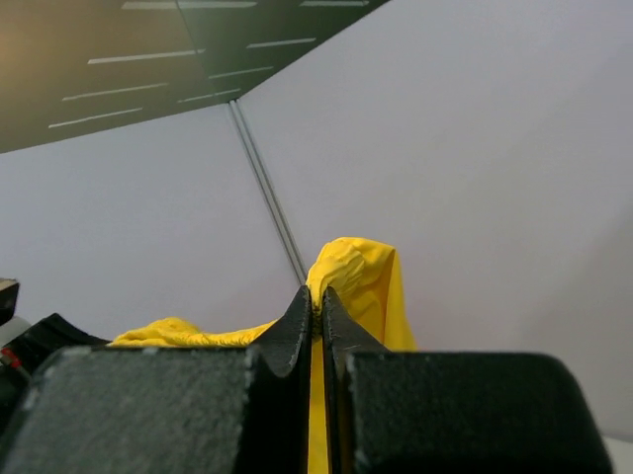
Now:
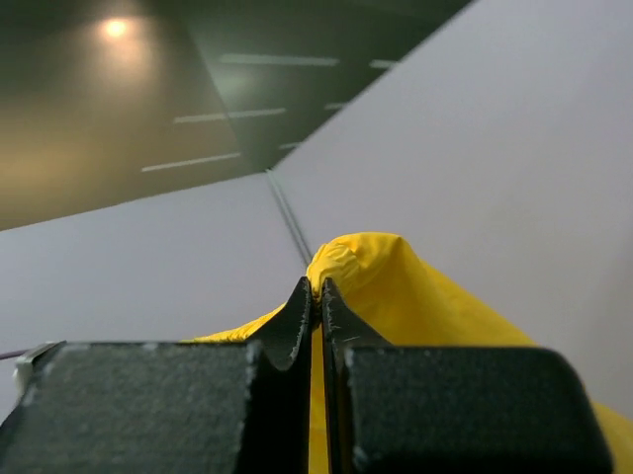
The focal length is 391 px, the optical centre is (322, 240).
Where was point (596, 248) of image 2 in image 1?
[572, 239]
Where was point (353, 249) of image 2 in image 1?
moved
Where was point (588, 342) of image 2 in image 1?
[542, 320]
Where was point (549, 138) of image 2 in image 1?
[552, 118]
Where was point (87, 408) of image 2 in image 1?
on the gripper
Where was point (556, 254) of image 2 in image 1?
[531, 237]
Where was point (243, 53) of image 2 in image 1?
out of view
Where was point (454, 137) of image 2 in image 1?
[448, 97]
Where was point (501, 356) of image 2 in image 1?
on the gripper
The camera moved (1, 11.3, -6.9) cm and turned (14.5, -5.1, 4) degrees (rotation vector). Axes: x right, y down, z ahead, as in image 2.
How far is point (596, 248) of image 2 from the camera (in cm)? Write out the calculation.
Same point in image 1: (572, 239)
Lens distortion: small
With the camera's turn undone = (572, 239) rotated by (-14.5, 5.1, -4) degrees = (635, 323)
Parallax in y = 323 − 248 = 75 px
Pixels from centre = 323 − 240 = 83 px
Depth = (focal length × move down − pixels from centre × move ahead) / parallax = (391 × 11.3 − 83 × (-6.9)) / 75 = (4418.3 − (-572.7)) / 75 = 4991 / 75 = 66.5 cm
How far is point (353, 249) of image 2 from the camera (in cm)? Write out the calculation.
Same point in image 1: it moved, so can't triangulate
Depth by eye ≈ 16.8 cm
